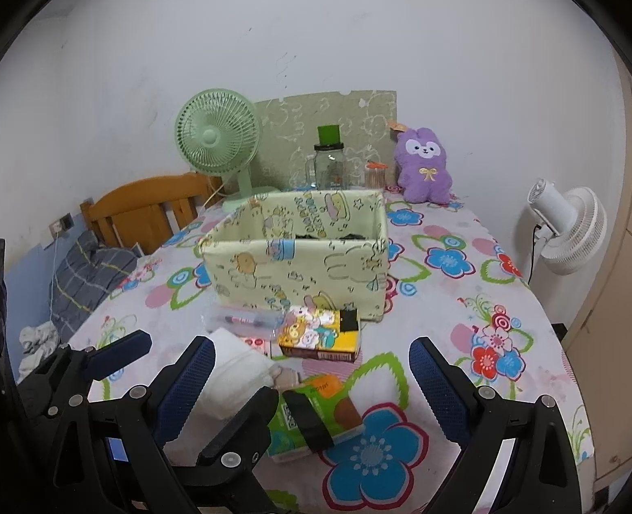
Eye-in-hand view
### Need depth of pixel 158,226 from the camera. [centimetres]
~88.3 cm.

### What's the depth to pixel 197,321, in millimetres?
~287 mm.

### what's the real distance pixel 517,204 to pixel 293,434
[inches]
~34.8 in.

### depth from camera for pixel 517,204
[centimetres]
~61.4 cm.

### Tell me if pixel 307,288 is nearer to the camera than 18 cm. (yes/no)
No.

